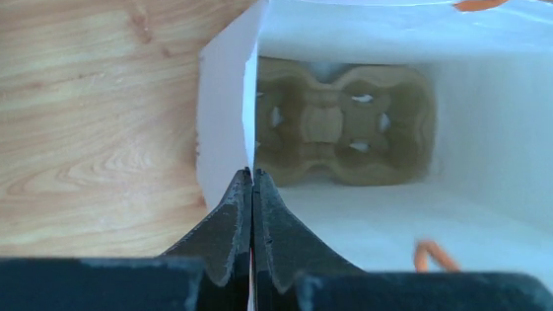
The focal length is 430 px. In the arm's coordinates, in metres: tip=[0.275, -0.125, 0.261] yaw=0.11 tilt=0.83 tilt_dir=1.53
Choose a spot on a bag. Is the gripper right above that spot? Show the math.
Bag: at (537, 199)
Going straight down, the gripper lands at: (210, 127)
Gap right in the image ≈ 0.207 m
Gap up in the image ≈ -0.037 m
Image right, in the arm's axes = (cos(yaw), sin(yaw)) = (cos(0.11), sin(0.11)) = (0.994, 0.110)
Image up, in the arm's axes = (-sin(yaw), cos(yaw)) = (-0.110, 0.994)
Move = gap right * image right + gap up * image up = 0.207 * (0.994, 0.110) + (-0.037) * (-0.110, 0.994) = (0.210, -0.014) m
New position = tip + move = (0.275, -0.125) + (0.210, -0.014) = (0.485, -0.139) m
Length of the move = sqrt(0.210^2 + (-0.014)^2) = 0.210 m
Lined up (within 0.02 m)? 0.210 >= 0.02, so no
